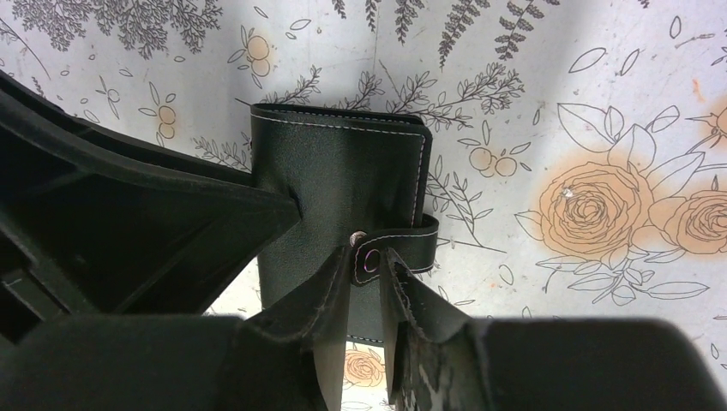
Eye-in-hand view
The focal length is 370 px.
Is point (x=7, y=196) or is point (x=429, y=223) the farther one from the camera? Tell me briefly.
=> Probably point (x=429, y=223).
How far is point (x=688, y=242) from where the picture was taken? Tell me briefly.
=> That's 143 mm.
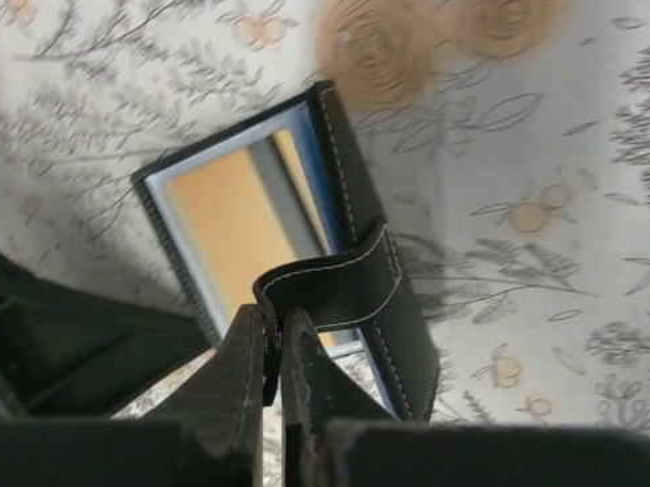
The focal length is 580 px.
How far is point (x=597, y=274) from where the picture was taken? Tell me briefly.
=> That's 203 mm.
